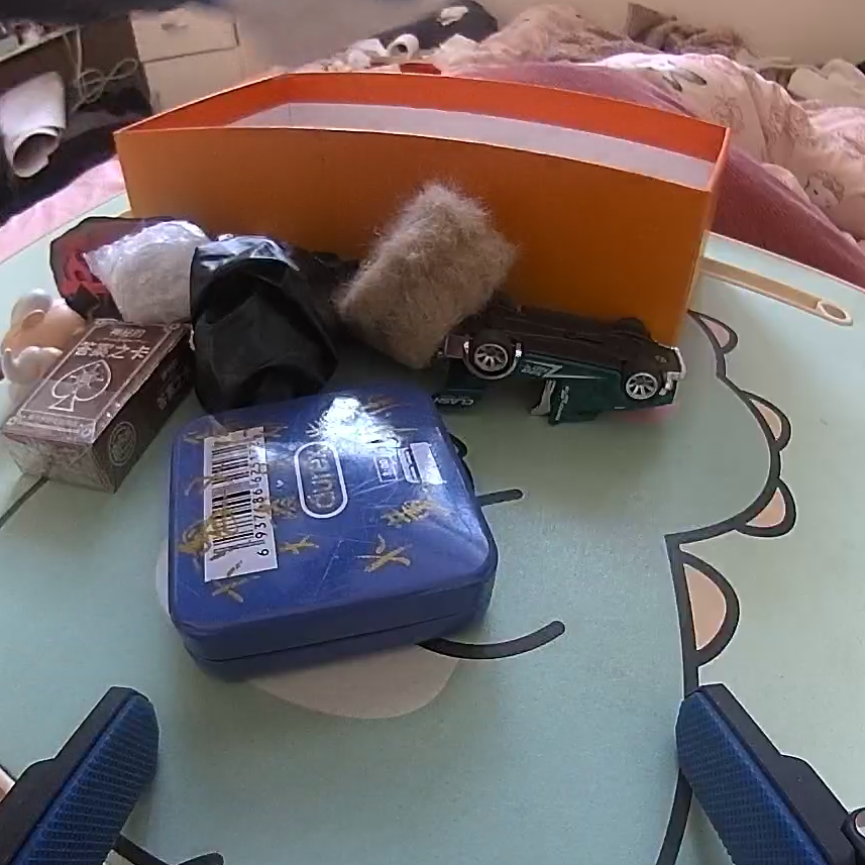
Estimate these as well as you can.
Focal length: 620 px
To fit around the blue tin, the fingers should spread 6.6 centimeters.
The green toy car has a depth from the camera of 16.8 centimeters.
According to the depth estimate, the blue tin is 12.7 centimeters from the camera.
